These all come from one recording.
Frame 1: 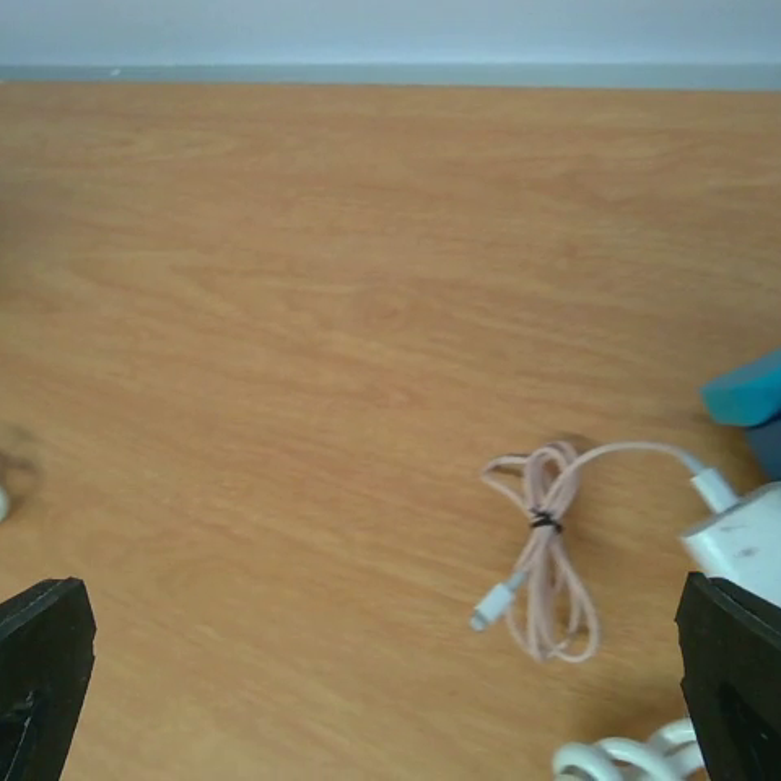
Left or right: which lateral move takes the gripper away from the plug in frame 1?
left
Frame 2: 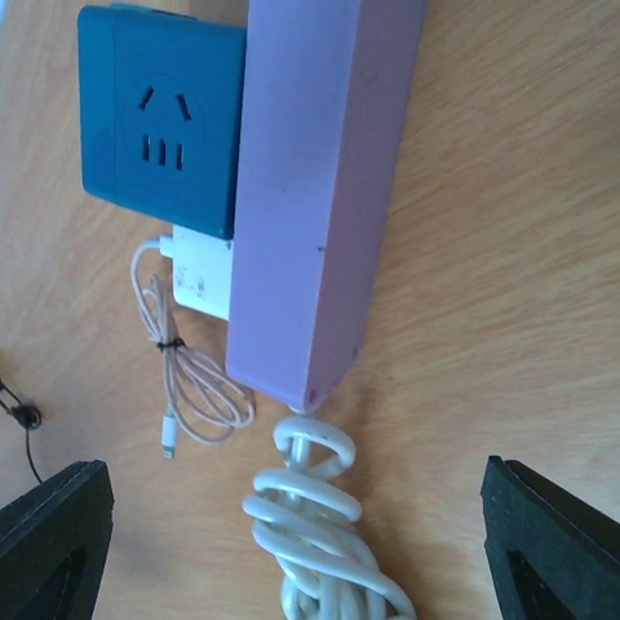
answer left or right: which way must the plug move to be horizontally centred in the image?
right
